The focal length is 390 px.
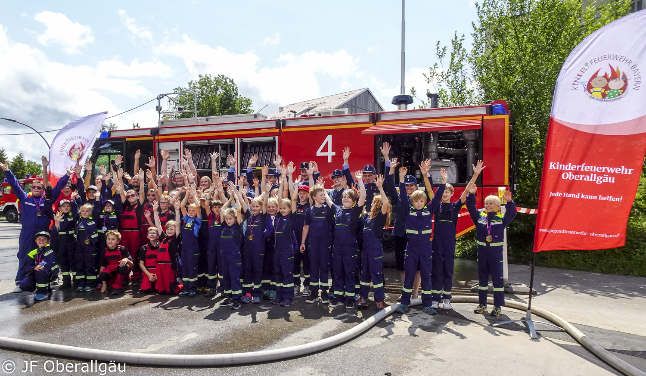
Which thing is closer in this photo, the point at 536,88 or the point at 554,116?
the point at 554,116

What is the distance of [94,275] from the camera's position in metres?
6.45

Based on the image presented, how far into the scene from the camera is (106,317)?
502 cm

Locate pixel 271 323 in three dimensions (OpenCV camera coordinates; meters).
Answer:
(-0.63, 1.66, 4.84)

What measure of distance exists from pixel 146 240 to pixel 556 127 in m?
6.41

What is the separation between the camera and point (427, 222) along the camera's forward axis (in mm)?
5387

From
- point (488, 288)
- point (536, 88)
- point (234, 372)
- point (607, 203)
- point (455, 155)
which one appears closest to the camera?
point (234, 372)

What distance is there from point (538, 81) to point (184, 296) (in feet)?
31.4

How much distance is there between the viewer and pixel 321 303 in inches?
226

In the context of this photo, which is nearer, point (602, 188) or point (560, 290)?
point (602, 188)

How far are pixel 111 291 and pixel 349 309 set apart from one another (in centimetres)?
380

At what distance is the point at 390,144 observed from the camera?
8477 millimetres

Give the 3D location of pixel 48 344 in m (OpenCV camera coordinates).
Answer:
(-2.70, 1.54, 3.88)

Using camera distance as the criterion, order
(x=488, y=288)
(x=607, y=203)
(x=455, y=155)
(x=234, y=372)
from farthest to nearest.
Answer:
1. (x=455, y=155)
2. (x=488, y=288)
3. (x=607, y=203)
4. (x=234, y=372)

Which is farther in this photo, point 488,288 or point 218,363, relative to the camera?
point 488,288

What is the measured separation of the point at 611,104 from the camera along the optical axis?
14.3ft

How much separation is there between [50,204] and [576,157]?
25.0 ft

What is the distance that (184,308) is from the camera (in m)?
5.42

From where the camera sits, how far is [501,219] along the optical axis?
215 inches

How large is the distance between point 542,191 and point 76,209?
699 cm

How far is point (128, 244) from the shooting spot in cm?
673

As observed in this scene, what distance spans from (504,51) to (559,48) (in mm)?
1271

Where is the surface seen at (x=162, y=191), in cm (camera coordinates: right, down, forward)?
(-335, 6, 824)
